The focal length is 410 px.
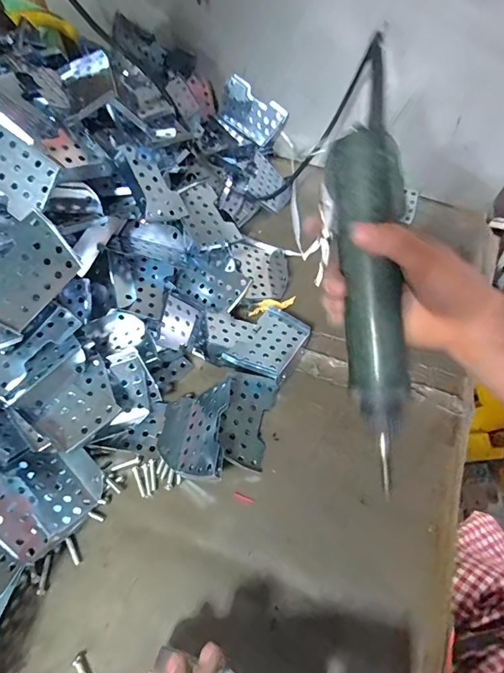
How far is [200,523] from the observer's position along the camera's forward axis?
0.281 metres

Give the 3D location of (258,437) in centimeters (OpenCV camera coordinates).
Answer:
(0.5, 7.7, 31.0)

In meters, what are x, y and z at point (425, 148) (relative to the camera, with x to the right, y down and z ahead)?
(0.186, -0.201, 0.443)

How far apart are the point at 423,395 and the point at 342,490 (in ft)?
0.346

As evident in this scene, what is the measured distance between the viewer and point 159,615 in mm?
253

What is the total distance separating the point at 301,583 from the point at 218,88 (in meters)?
0.506

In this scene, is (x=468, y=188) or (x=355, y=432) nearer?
(x=355, y=432)

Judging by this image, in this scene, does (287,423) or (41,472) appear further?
(287,423)

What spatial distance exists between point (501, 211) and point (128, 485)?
1.086 m

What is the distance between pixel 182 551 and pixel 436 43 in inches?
18.07

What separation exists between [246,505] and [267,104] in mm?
426

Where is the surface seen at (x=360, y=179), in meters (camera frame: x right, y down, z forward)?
(0.071, -0.103, 0.272)

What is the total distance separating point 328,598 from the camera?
26.2 centimetres

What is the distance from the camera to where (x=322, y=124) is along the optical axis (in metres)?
0.468

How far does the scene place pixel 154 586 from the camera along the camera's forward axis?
10.28 inches

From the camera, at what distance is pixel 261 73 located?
1.501ft

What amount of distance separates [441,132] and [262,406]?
0.340 m

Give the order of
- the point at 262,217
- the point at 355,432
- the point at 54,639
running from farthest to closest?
the point at 262,217, the point at 355,432, the point at 54,639

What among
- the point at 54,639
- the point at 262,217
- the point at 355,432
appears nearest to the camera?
the point at 54,639

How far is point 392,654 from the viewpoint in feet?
0.806

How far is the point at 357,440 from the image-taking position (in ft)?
1.040

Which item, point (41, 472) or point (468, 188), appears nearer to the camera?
point (41, 472)

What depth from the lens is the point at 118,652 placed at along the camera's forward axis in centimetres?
24.2
